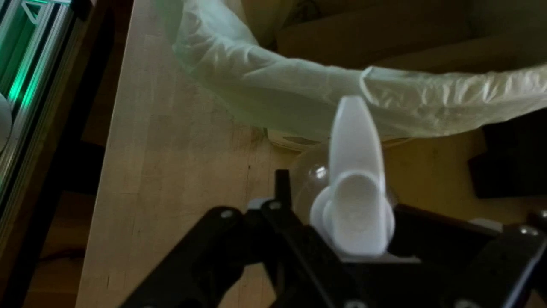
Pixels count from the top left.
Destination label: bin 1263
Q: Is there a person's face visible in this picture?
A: No, there isn't.
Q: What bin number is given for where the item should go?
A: Bin 1263
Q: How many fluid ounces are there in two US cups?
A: 16 fluid ounces
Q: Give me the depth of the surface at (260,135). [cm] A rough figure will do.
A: 36
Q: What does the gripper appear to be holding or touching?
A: It appears to be holding a white plastic object with a long, narrow tip, possibly a spray or pump top.
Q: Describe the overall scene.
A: A black gripper is above a light wooden surface, with a white plastic object with a narrow tip between its jaws. Behind it is a container lined with a pale, translucent bag. A green glow shows on a metallic-looking item at the upper left.
